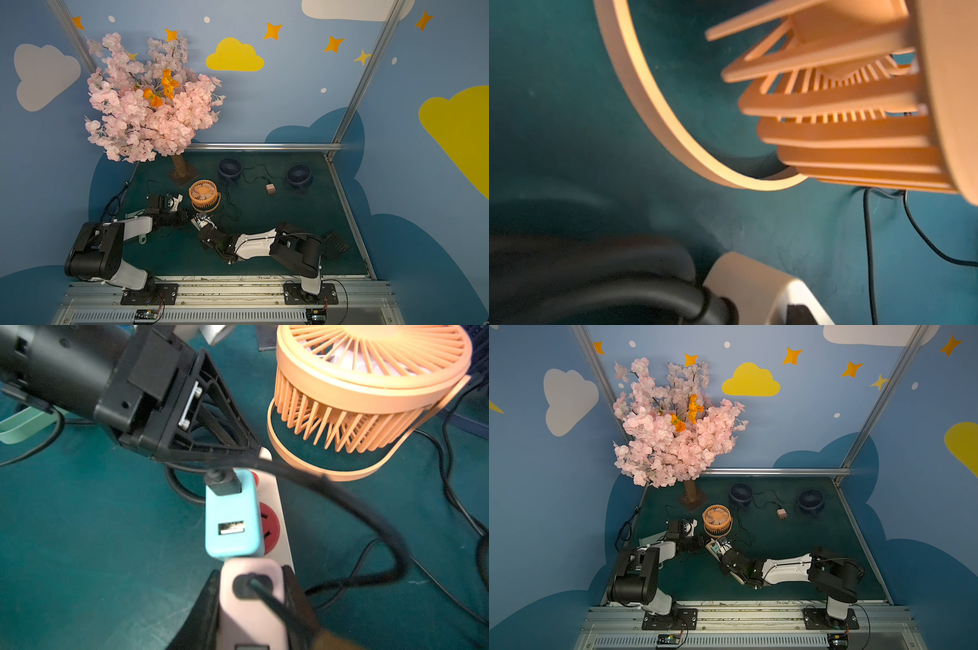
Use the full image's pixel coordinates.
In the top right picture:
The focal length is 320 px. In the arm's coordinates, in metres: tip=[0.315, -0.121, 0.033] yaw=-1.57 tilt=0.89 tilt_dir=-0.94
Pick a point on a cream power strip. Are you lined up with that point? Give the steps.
Cream power strip: pixel (759, 295)
Spot straight below the gripper: (736, 306)
Gap right in the image ≈ 0.000 m
Gap up in the image ≈ 0.006 m
Image right, in the arm's axes = (cos(yaw), sin(yaw)) = (cos(-1.57), sin(-1.57)) = (0.001, -1.000)
Image up, in the arm's axes = (-sin(yaw), cos(yaw)) = (1.000, 0.001)
Move = gap right · image right + gap up · image up = 0.000 · (0.001, -1.000) + 0.006 · (1.000, 0.001) = (0.006, 0.000) m
Goal = tip + move = (0.315, -0.121) + (0.006, 0.000) = (0.321, -0.121) m
Distance to move = √(0.006² + 0.000²) = 0.006 m
Lined up (within 0.02 m)? 0.006 < 0.02, so yes
